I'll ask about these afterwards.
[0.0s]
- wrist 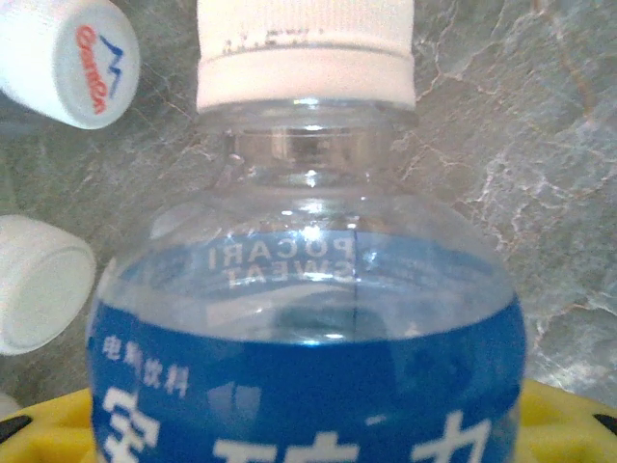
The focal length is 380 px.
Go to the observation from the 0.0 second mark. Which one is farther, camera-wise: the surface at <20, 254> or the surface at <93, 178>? surface at <93, 178>
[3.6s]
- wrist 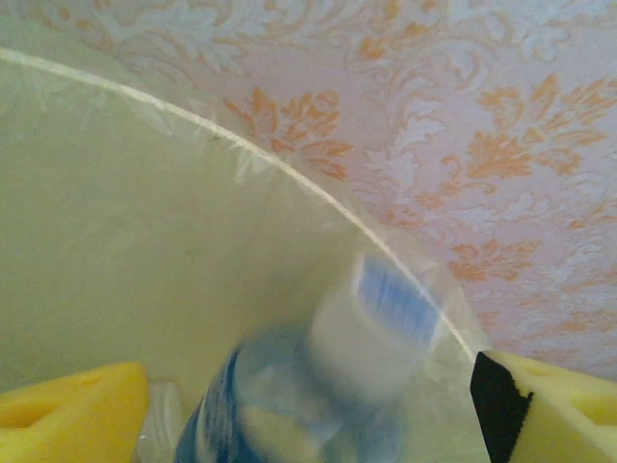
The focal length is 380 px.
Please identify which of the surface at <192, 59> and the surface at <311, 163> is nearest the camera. surface at <192, 59>
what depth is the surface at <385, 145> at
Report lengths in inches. 5.6
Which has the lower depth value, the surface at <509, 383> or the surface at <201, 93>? surface at <509, 383>
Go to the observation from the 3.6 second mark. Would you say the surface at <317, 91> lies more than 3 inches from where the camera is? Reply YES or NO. YES.
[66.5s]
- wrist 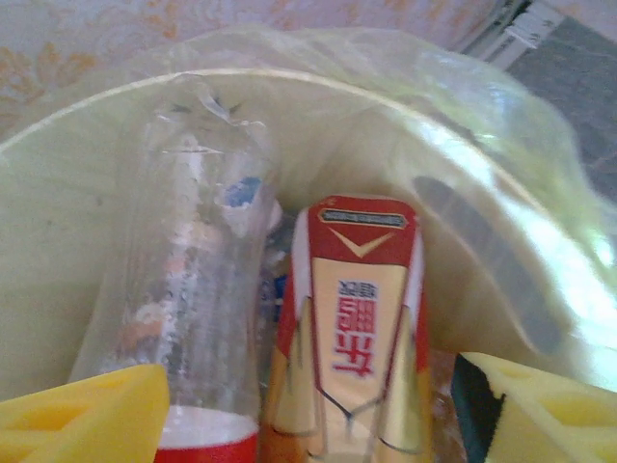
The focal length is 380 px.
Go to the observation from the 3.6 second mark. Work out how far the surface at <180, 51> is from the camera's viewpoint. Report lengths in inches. 4.4
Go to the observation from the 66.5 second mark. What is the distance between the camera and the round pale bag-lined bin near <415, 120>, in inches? 5.2
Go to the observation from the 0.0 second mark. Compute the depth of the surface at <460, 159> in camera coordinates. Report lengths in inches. 4.4
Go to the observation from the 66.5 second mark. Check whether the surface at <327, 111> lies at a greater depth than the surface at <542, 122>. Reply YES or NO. YES.
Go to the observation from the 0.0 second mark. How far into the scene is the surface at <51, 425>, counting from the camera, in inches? 2.5
